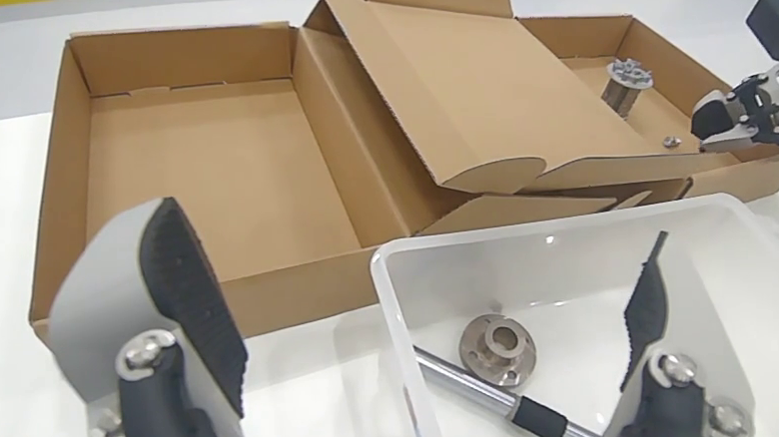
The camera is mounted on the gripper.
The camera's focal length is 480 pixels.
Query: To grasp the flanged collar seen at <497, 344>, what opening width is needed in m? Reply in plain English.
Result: To grasp the flanged collar seen at <497, 344>, the gripper must open about 0.056 metres.
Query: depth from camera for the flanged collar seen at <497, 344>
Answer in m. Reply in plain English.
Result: In camera coordinates, the flanged collar seen at <497, 344> has a depth of 0.346 metres.
